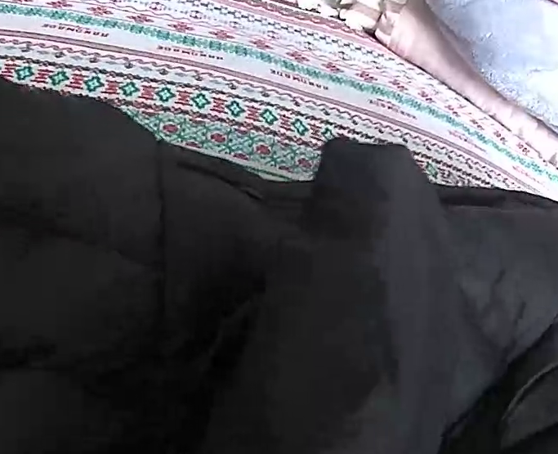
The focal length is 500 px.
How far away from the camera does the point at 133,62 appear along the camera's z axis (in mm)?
263

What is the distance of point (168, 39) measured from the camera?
1.006 ft

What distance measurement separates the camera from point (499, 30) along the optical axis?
0.367 metres

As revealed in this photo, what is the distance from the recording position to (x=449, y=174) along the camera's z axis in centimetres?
31.4

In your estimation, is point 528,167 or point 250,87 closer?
point 250,87

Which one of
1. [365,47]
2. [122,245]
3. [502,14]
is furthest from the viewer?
[365,47]

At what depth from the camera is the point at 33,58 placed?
235 millimetres

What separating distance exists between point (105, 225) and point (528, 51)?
391 mm

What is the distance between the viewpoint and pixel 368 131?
0.305m

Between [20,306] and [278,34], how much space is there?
337mm

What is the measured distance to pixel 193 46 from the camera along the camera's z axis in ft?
1.016

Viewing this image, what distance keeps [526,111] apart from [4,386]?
1.512 feet

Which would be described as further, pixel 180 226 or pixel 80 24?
pixel 80 24

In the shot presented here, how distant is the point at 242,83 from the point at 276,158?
0.068m

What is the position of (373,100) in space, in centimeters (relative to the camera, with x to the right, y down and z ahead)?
(7.0, -9.0, 34.8)

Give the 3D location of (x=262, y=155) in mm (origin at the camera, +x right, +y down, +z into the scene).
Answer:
(-7, -34, 240)

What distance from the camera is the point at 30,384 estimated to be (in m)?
0.094

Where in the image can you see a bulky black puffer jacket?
[161, 381]
